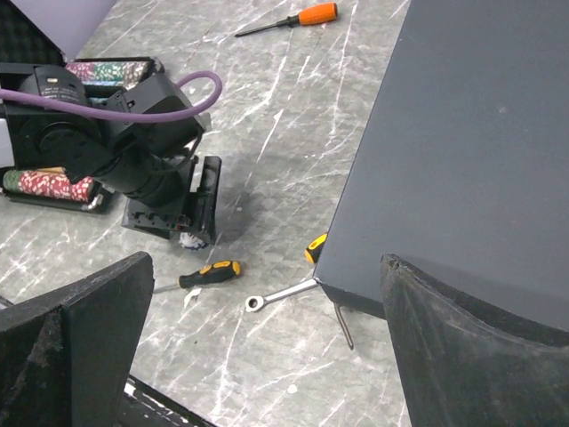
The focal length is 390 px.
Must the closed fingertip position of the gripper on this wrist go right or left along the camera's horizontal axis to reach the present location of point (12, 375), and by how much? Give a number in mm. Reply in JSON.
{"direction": "left", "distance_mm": 43}

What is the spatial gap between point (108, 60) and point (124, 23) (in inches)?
6.17

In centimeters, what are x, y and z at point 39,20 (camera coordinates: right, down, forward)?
(-47.8, -37.5, 73.6)

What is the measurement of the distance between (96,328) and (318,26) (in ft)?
2.182

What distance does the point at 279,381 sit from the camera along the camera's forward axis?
443 millimetres

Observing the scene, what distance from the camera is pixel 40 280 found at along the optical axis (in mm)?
584

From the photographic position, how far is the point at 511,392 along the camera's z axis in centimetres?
6.4

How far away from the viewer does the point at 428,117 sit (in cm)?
17.7

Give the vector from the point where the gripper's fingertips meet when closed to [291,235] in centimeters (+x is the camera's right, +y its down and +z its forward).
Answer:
(1.6, 1.1, 36.4)

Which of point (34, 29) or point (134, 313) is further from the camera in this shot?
point (34, 29)

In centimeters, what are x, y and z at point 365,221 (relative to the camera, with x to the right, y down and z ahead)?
(3.5, 0.4, 16.5)

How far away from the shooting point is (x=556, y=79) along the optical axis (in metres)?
0.169

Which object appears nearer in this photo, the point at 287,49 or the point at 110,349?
the point at 110,349

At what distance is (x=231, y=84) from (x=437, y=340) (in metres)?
0.624

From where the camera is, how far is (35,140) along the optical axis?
0.305 metres

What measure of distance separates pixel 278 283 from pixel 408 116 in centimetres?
34.4

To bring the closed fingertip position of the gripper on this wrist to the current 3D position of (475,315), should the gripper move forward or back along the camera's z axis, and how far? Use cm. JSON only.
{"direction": "back", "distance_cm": 6.4}

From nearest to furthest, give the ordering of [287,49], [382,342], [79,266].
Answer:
[382,342]
[79,266]
[287,49]

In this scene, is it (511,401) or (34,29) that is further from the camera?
(34,29)

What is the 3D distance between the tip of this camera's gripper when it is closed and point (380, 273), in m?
0.045

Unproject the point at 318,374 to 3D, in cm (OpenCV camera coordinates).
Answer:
(3.8, 18.2, 43.6)

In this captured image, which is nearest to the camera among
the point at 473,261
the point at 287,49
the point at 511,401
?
the point at 511,401

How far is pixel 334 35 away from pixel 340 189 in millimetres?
287

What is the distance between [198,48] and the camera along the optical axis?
711 millimetres

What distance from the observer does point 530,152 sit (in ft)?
0.523

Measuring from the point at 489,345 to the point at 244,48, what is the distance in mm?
695

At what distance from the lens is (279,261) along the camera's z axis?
19.75 inches
